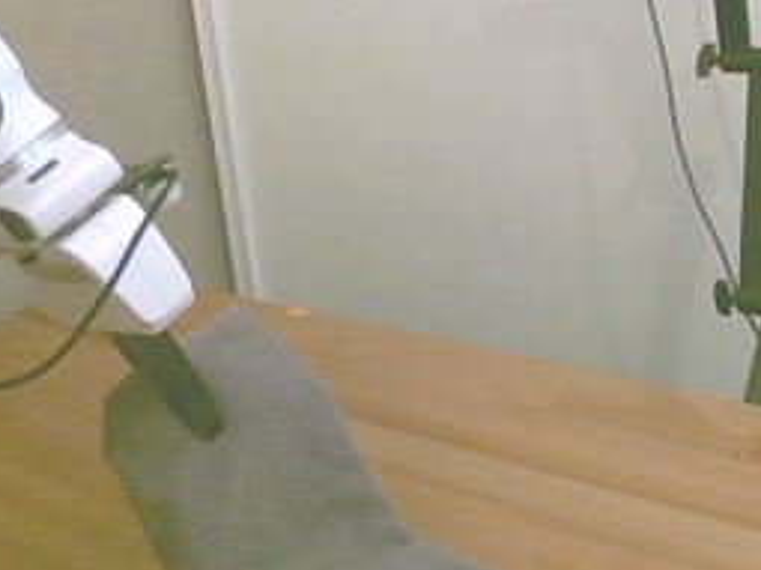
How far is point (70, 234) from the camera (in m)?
0.659
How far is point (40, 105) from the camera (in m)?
0.714
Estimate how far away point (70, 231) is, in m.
0.662
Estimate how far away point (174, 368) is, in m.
0.747
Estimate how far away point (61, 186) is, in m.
0.661
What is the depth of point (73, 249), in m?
0.652
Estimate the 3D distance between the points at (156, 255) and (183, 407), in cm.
13.8
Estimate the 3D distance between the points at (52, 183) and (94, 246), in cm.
4.6
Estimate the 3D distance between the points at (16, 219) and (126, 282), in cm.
7.3
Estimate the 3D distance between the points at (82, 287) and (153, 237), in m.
0.079
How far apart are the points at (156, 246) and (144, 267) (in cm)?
1.4
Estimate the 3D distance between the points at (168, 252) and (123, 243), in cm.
2.6
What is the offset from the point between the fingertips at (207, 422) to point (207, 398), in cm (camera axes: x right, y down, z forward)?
0.1, -1.8, -1.0
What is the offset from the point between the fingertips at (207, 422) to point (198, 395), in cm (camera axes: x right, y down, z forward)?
-0.5, -2.1, -1.4
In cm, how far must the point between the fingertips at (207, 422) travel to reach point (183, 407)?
2.8
